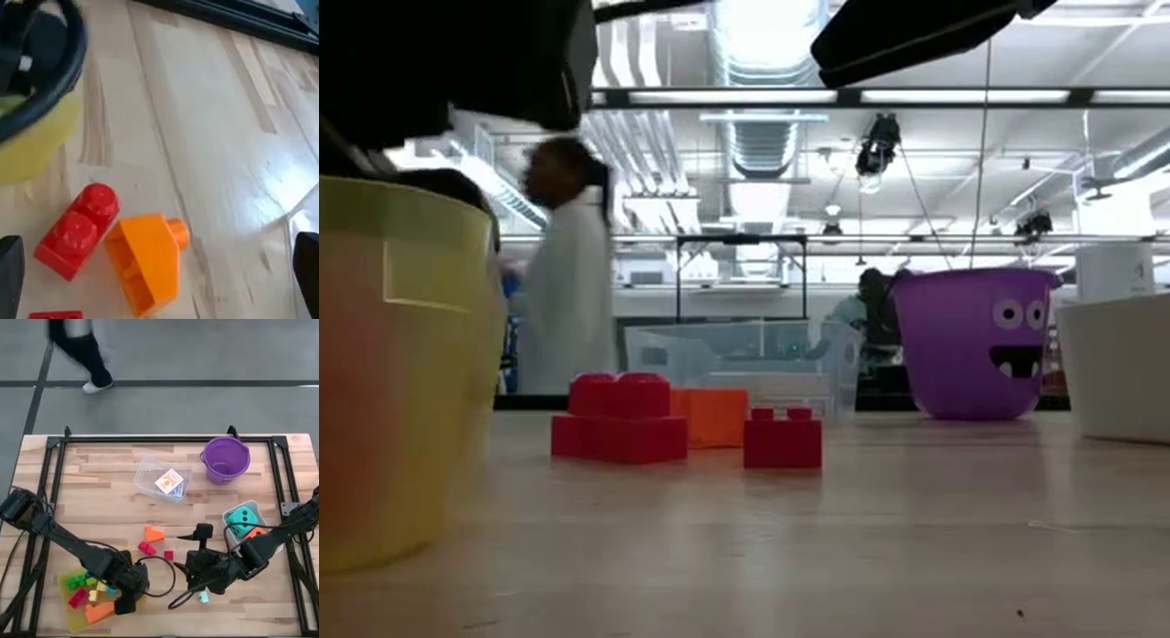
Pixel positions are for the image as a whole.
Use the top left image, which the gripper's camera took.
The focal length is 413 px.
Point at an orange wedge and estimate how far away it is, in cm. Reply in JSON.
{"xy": [146, 263], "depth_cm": 27.4}
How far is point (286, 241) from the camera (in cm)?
38.5
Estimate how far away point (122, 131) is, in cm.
38.4
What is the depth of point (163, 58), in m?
0.484
